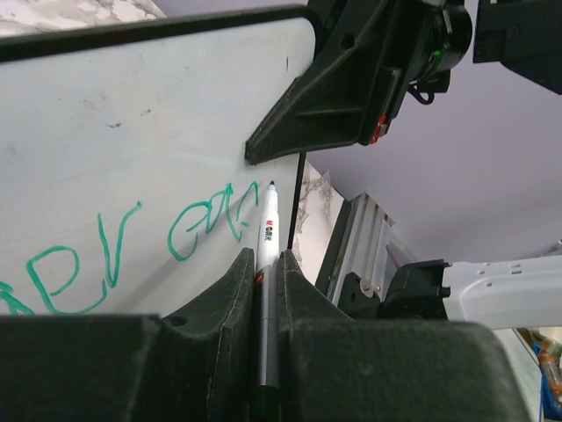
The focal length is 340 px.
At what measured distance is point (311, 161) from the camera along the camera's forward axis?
66.0cm

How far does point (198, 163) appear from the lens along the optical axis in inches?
6.98

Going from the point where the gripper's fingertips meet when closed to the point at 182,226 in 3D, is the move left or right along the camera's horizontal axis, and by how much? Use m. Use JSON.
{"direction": "left", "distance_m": 0.049}

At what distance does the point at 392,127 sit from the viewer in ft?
1.913

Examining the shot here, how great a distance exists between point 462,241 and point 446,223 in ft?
0.168

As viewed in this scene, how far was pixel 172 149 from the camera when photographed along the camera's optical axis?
0.161 metres

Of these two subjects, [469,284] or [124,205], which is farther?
[469,284]

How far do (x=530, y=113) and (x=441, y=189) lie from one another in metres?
0.176

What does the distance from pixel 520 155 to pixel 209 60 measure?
1.847 ft

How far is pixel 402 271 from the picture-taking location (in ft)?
1.326

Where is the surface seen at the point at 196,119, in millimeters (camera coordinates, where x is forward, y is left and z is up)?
(163, 41, 46)

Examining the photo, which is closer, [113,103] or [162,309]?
[113,103]

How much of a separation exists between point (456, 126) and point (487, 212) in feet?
0.591

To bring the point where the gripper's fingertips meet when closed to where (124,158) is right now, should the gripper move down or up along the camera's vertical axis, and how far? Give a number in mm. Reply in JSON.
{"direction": "up", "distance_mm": 43}

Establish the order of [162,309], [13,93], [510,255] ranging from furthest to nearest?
[510,255]
[162,309]
[13,93]

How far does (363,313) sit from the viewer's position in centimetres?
42.7

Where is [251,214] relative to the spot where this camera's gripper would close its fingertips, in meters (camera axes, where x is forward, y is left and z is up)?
(0.084, 0.015, 0.019)

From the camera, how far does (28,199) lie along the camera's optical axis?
12.5cm

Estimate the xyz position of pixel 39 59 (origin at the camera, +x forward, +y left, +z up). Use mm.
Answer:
(108, 78, 50)

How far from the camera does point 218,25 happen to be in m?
0.148

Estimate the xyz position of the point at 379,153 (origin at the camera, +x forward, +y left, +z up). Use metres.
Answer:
(0.617, -0.173, 0.111)

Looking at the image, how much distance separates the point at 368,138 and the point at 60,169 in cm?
17.4

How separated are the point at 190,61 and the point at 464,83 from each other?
49.1 centimetres

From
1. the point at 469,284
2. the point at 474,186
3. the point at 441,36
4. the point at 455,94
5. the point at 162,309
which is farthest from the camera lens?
the point at 474,186

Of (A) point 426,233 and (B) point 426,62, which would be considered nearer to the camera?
(B) point 426,62

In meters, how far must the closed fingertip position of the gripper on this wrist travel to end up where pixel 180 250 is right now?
0.072

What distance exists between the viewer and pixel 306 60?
19.7cm
